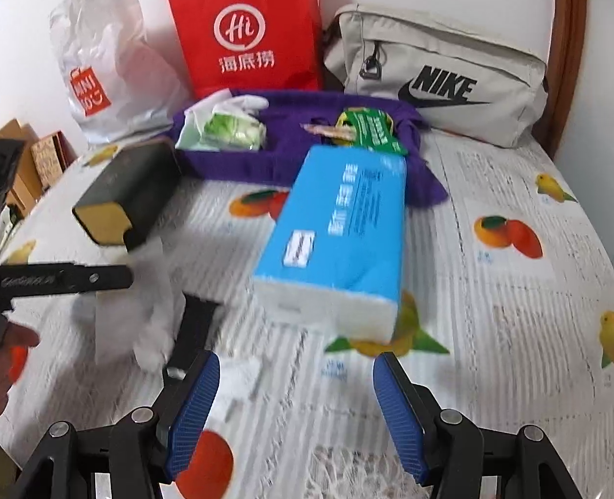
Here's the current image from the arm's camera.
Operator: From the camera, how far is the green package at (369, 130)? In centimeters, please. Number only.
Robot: 31.7
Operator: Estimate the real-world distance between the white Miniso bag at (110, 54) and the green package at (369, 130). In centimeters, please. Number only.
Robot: 43.1
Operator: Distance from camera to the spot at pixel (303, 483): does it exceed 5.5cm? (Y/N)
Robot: Y
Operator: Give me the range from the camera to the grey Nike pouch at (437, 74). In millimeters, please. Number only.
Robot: 351
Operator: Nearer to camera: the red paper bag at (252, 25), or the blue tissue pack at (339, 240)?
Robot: blue tissue pack
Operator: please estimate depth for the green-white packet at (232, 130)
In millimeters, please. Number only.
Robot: 355
